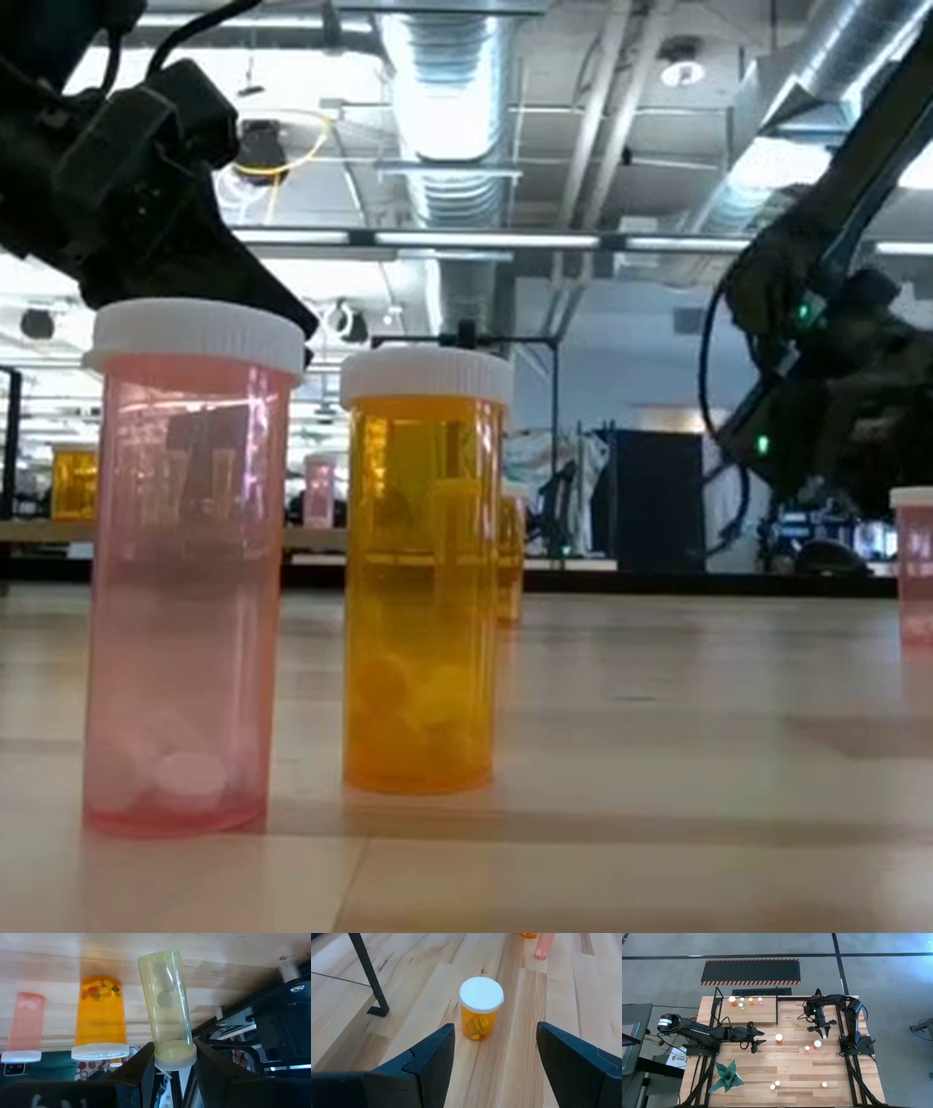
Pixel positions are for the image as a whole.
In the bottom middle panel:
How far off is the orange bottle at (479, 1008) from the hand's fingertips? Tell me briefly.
From the fingertips, the distance to the orange bottle at (479, 1008) comes to 3.5 inches.

